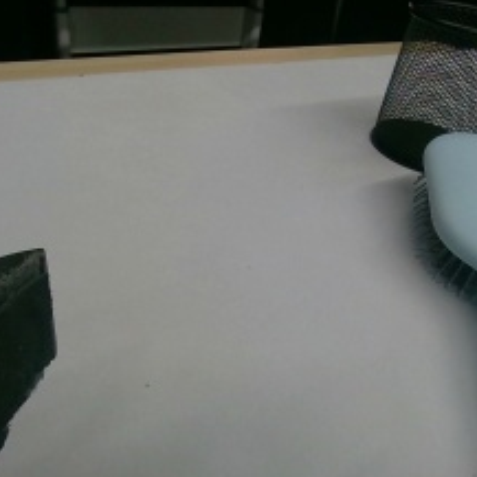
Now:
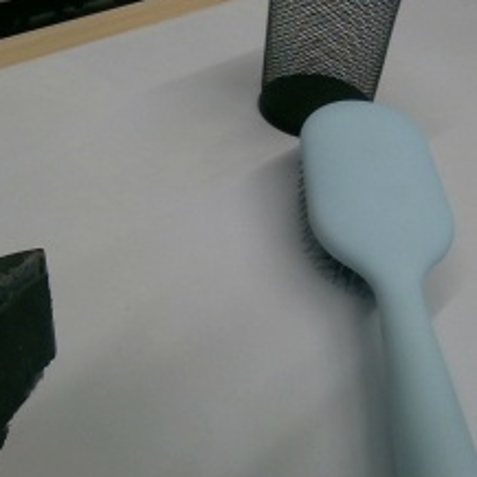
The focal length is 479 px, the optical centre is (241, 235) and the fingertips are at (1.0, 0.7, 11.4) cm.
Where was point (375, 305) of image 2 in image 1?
out of view
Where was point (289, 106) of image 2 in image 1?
[402, 141]
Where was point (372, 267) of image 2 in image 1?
out of view
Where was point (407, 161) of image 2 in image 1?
out of view
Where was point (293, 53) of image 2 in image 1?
[411, 101]
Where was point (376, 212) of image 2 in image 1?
out of view
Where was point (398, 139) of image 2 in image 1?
out of view
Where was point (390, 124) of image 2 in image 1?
out of view
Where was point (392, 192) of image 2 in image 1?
out of view
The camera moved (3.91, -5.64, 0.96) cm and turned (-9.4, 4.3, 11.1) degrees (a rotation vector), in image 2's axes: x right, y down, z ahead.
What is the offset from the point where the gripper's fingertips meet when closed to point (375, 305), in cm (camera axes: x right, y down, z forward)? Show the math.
Same point in image 1: out of view, so can't triangulate
Depth by eye ≈ 23.6 cm
Right of the camera = (x - centre x) · depth / focal length = (375 - 241) · 23.6 / 479 = 6.6 cm
Down from the camera = (y - centre y) · depth / focal length = (305 - 235) · 23.6 / 479 = 3.4 cm
From the fingertips = (right, down, depth) - fingertips = (6.6, 3.4, 23.6) - (1.0, 0.7, 11.4) = (5.6, 2.7, 12.2) cm
Between the fingers? no
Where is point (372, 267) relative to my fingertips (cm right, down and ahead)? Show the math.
Same point in image 1: out of view, so can't triangulate
Depth by eye ≈ 21.1 cm
Right of the camera = (x - centre x) · depth / focal length = (372 - 241) · 21.1 / 479 = 5.8 cm
Down from the camera = (y - centre y) · depth / focal length = (267 - 235) · 21.1 / 479 = 1.4 cm
From the fingertips = (right, down, depth) - fingertips = (5.8, 1.4, 21.1) - (1.0, 0.7, 11.4) = (4.8, 0.7, 9.7) cm
Between the fingers? no
